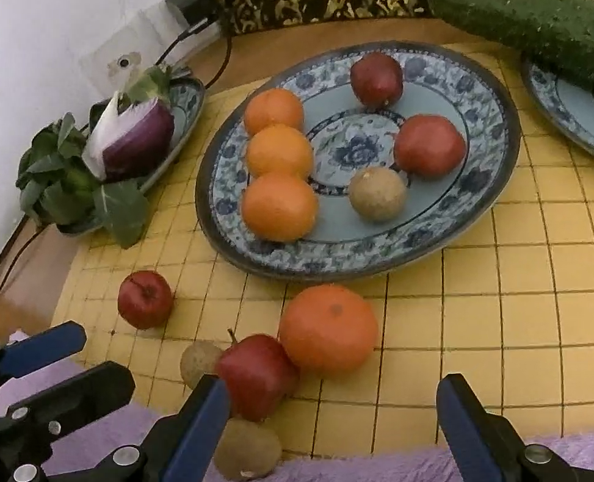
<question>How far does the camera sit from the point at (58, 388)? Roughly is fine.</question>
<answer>11 centimeters</answer>
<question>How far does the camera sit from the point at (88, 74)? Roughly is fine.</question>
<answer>36 centimeters</answer>
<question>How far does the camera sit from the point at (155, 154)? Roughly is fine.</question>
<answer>25 centimeters</answer>
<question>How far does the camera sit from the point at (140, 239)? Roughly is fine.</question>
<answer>24 centimeters</answer>
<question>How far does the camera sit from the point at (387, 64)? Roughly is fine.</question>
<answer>18 centimeters</answer>
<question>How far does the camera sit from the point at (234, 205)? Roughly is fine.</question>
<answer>20 centimeters</answer>
